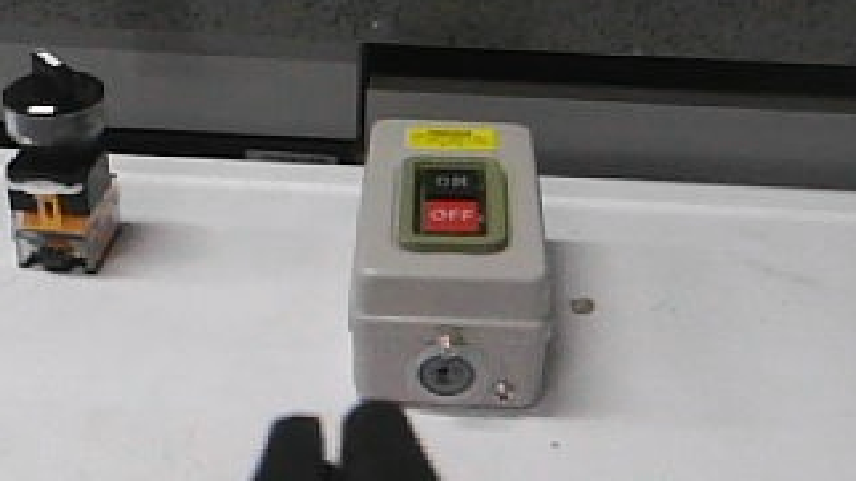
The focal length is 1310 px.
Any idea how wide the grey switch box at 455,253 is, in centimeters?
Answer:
Somewhere near 5.8cm.
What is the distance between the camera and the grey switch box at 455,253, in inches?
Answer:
It's about 15.2in away.
